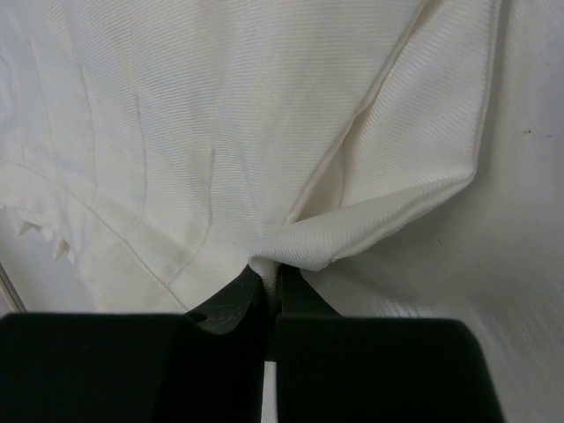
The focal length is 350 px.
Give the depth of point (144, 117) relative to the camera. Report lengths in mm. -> 160 millimeters
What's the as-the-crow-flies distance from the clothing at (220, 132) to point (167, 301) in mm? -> 103 millimeters
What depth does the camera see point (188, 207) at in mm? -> 164 millimeters
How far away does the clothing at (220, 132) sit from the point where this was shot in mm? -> 137 millimeters
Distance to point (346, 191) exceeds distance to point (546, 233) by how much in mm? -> 26 millimeters
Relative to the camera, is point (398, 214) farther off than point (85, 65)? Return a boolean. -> false
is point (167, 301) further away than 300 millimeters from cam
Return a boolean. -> false
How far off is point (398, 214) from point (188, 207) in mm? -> 100 millimeters
